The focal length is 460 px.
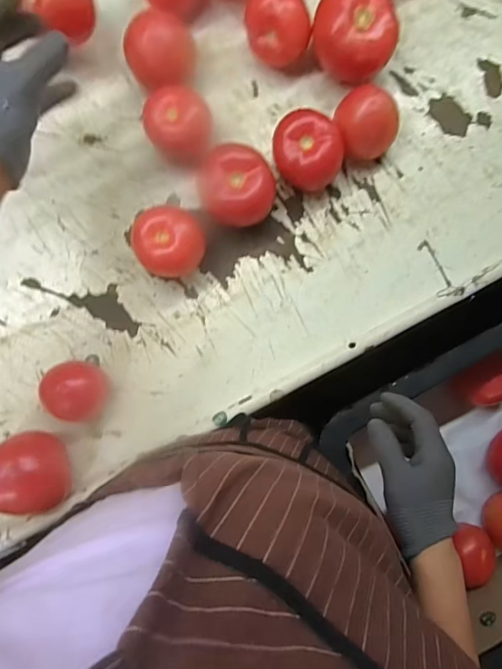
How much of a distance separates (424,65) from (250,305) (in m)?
0.344

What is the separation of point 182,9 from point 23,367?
413 mm

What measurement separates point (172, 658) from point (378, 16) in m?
0.556

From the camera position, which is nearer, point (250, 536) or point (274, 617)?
point (274, 617)

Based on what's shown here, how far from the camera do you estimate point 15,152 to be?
38.8cm

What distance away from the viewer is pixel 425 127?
1.718ft

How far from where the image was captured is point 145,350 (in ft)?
1.707

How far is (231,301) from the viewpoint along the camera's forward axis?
1.706ft

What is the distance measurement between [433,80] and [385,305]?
0.269 metres

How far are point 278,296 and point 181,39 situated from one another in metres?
0.273

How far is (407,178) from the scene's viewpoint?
0.521m

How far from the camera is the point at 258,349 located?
20.21 inches

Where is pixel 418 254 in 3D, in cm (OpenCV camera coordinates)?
(19.8, -9.0, 51.4)

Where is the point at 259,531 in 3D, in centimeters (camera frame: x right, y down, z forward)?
(0.5, 8.6, 19.3)

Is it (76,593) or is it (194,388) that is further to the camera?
(194,388)

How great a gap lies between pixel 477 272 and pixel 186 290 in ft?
1.081

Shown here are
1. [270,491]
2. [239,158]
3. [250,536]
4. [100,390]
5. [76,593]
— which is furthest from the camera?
[100,390]

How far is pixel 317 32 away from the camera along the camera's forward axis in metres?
0.492

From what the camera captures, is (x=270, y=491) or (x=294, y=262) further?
(x=294, y=262)

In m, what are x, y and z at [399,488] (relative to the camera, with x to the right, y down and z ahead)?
(0.126, 0.130, 0.358)

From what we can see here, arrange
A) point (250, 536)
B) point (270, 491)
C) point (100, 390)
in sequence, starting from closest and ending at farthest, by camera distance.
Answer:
point (250, 536)
point (270, 491)
point (100, 390)

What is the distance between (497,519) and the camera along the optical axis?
556 mm

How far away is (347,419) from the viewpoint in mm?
473
